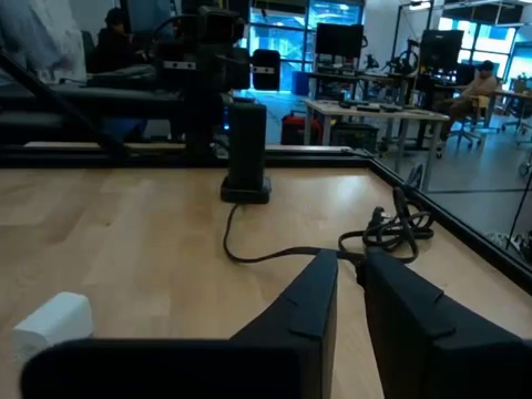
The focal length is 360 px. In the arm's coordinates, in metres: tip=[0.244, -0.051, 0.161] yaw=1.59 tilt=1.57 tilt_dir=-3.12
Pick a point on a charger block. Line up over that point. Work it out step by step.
Charger block: pixel (55, 321)
Spot straight below the gripper: below the picture
Offset right in the picture: about -0.186 m
Offset up in the picture: about 0.115 m
Picture right, in the arm's axes = (cos(yaw), sin(yaw)) = (cos(1.59), sin(1.59)) = (-0.019, 1.000)
Picture up, in the arm's axes = (-sin(yaw), cos(yaw)) = (-1.000, -0.019)
Move = offset right * picture right + offset up * picture up = -0.186 * (-0.019, 1.000) + 0.115 * (-1.000, -0.019) = (-0.111, -0.188) m
New position = tip + move = (0.244, -0.051) + (-0.111, -0.188) = (0.133, -0.239) m
Distance to move = sqrt((-0.111)^2 + (-0.188)^2) = 0.218 m
Lined up before moving (within 0.02 m)? 0.218 >= 0.02, so no
